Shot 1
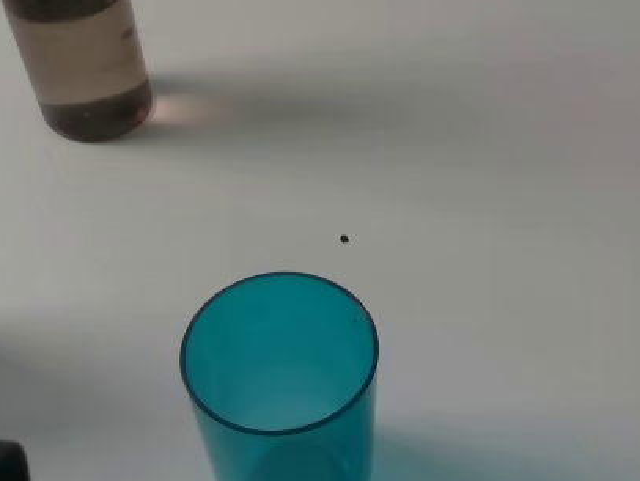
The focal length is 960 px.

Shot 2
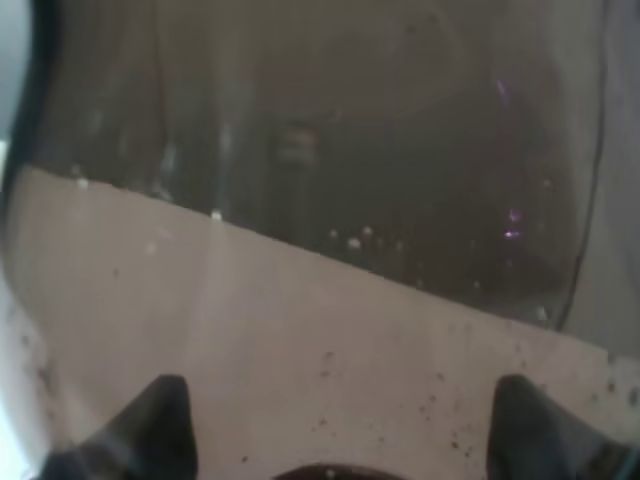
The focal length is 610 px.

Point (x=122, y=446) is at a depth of 9 cm.
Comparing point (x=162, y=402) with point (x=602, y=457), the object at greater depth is point (x=162, y=402).
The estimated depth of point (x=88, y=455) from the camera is 9 cm.
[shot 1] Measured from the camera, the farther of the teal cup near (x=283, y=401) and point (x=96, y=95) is point (x=96, y=95).
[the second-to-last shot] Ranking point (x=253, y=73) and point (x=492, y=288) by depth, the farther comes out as point (x=253, y=73).
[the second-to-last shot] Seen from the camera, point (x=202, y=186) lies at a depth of 53 cm.
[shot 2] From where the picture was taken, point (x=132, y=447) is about 9 cm away.
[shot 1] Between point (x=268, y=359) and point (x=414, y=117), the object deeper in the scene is point (x=414, y=117).
